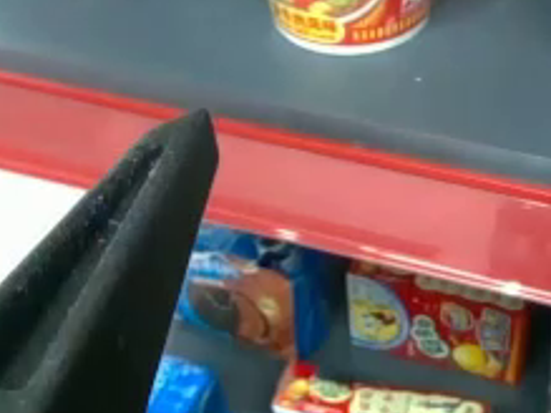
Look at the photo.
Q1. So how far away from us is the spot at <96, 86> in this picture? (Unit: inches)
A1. Roughly 13.3 inches.

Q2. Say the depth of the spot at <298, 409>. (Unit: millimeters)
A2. Its depth is about 593 millimeters.

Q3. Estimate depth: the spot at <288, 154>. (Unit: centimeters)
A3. That's 30.3 centimeters.

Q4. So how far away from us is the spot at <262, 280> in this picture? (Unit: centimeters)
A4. It's about 64.2 centimeters away.

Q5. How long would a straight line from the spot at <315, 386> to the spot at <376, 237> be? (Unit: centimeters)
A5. I get 32.2 centimeters.

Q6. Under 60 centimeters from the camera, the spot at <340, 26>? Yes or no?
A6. yes

